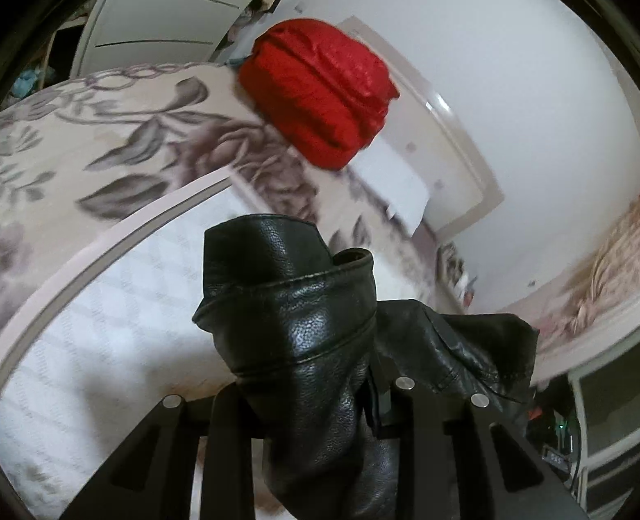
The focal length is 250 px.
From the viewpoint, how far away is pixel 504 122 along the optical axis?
110.8 cm

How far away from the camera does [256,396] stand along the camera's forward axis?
2.73 inches

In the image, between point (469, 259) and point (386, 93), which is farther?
point (469, 259)

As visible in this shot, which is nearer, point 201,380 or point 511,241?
point 201,380

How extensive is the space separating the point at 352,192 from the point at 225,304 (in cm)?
103.4

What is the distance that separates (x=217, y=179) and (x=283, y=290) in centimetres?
56.8

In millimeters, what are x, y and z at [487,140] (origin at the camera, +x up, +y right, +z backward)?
(795, 1089, -1227)

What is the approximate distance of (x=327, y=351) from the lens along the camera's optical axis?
71 millimetres

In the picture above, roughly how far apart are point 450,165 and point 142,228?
5.400 ft

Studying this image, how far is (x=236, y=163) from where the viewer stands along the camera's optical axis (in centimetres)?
61.0

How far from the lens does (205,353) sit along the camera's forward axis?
0.369 metres

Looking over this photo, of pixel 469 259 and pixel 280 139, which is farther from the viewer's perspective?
pixel 469 259

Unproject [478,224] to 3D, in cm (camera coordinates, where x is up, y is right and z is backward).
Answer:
(26.7, 113.2, -152.6)

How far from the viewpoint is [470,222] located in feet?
5.037

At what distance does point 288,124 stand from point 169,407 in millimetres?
968

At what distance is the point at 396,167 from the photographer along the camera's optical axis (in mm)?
1369

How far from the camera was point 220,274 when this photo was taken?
0.072 metres

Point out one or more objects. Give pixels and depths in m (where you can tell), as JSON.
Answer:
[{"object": "white quilted mattress", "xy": [89, 336]}, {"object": "puffy red jacket", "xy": [322, 90], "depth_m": 0.797}, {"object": "black leather jacket", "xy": [298, 320], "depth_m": 0.066}, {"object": "beige floral blanket", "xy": [117, 131]}]
